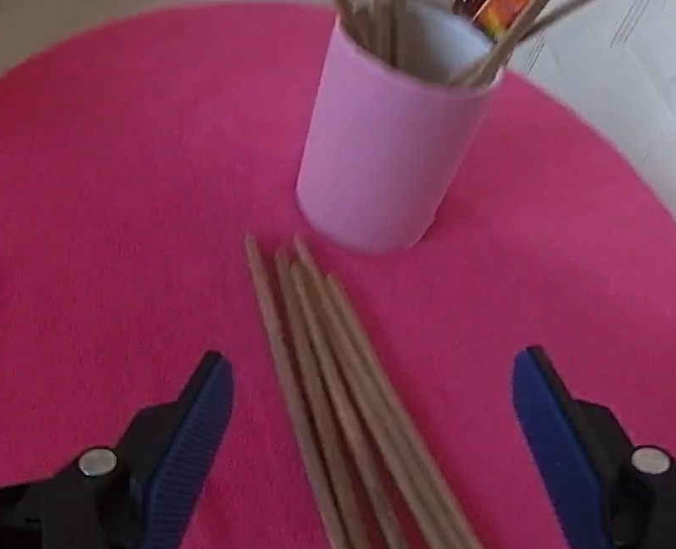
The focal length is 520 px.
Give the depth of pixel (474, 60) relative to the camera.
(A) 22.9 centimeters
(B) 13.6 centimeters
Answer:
A
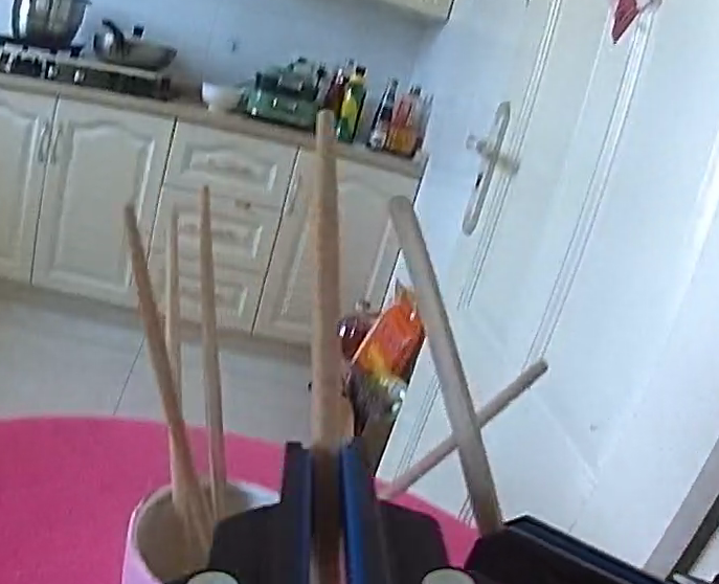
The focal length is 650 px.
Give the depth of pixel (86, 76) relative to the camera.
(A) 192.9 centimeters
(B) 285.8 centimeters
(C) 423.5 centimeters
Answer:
A
